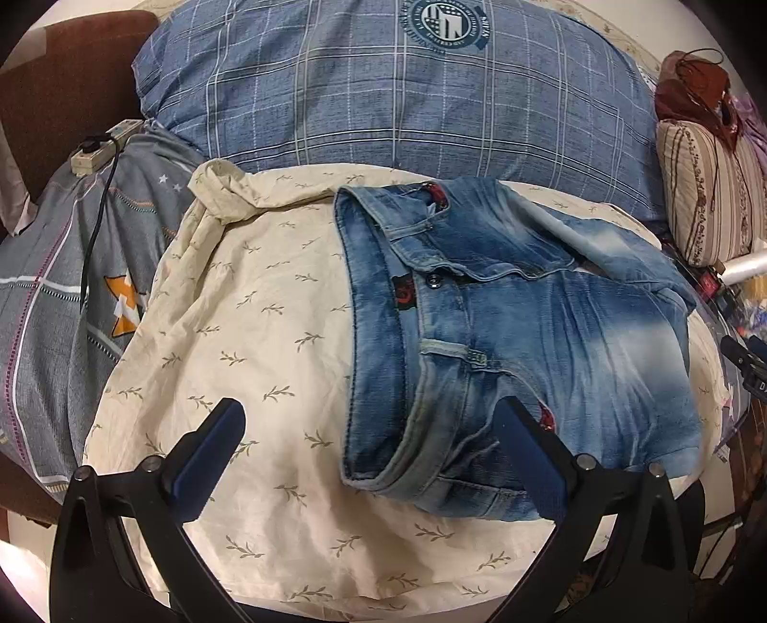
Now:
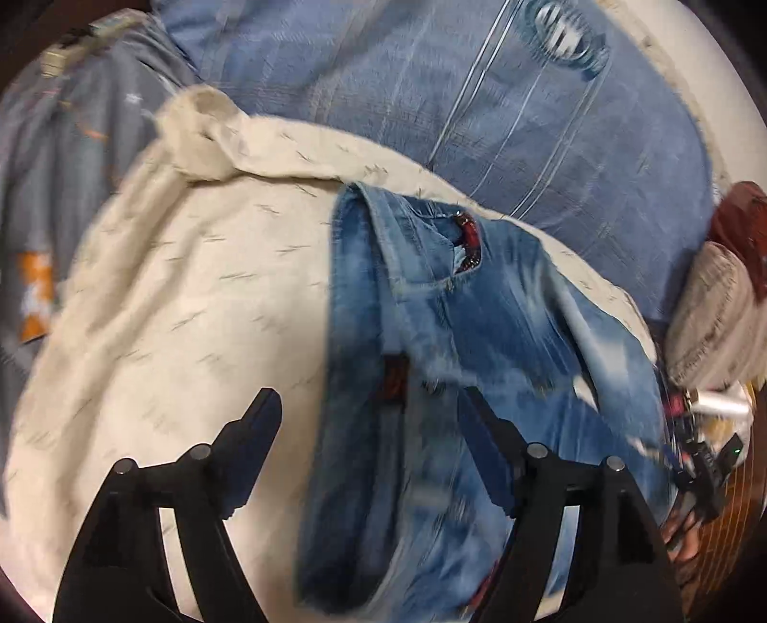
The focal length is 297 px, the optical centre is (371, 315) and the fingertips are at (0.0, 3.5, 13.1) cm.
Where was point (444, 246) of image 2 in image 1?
[417, 204]
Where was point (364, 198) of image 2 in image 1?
[350, 192]
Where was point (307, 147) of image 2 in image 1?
[302, 179]
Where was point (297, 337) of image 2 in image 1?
[328, 285]
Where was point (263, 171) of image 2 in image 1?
[276, 203]
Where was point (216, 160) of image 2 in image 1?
[240, 205]
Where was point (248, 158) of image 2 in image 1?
[262, 199]
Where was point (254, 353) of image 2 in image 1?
[299, 302]
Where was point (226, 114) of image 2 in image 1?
[236, 175]
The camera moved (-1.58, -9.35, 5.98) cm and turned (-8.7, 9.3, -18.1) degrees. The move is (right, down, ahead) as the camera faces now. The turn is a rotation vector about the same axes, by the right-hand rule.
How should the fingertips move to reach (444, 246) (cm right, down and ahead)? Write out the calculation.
Same point in image 1: (417, 204)
Lens distortion: small
Corrected for the turn = (417, 204) rotated by (8.7, -9.3, 18.1) degrees = (411, 167)
Disparity in y = 167 - 246 = -79 px
Pixels from centre = 167 - 315 = -148 px
Depth = (focal length * move down - pixels from centre * move ahead) / disparity = (297 * (-9.35) - (-148) * 5.98) / (-79) = (-2776.95 - (-885.04)) / (-79) = -1891.91 / (-79) = 23.9 cm
Right of the camera ~ 6.1 cm
Down from the camera ~ -5.8 cm
Offset = (right, down, depth) - fingertips = (6.1, -5.8, 23.9) - (0.0, 3.5, 13.1) = (6.1, -9.3, 10.8) cm
Would the fingertips close on that exact spot? no
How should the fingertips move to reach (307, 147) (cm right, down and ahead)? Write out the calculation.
Same point in image 1: (302, 179)
Lens distortion: large, but it mostly cancels out here
Corrected for the turn = (302, 179) rotated by (8.7, -9.3, 18.1) degrees = (301, 87)
Disparity in y = 87 - 147 = -60 px
Pixels from centre = 87 - 315 = -228 px
Depth = (focal length * move down - pixels from centre * move ahead) / disparity = (297 * (-9.35) - (-228) * 5.98) / (-60) = (-2776.95 - (-1363.44)) / (-60) = -1413.51 / (-60) = 23.6 cm
Right of the camera ~ -5.8 cm
Down from the camera ~ -15.3 cm
Offset = (right, down, depth) - fingertips = (-5.8, -15.3, 23.6) - (0.0, 3.5, 13.1) = (-5.8, -18.8, 10.5) cm
Would the fingertips close on that exact spot? no
